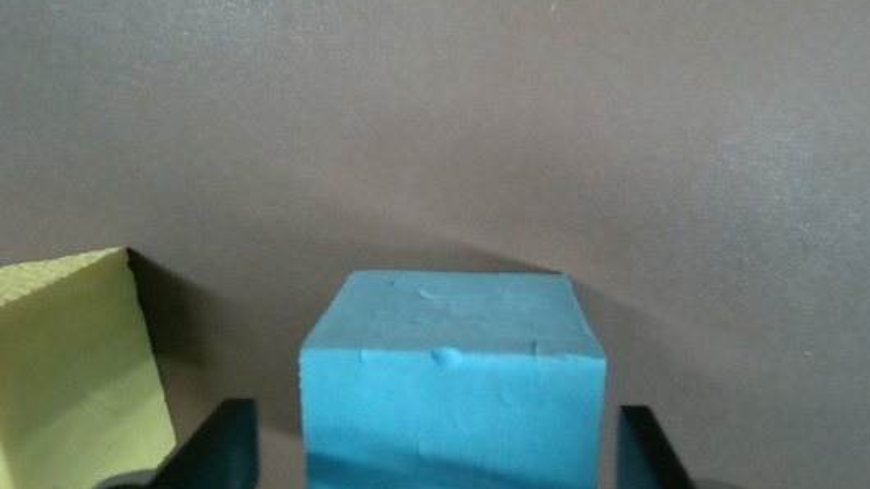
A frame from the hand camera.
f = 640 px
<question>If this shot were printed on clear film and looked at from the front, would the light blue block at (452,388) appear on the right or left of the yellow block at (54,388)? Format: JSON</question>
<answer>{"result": "right"}</answer>
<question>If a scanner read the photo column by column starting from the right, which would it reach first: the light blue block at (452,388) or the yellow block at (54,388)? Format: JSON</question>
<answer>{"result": "the light blue block"}</answer>
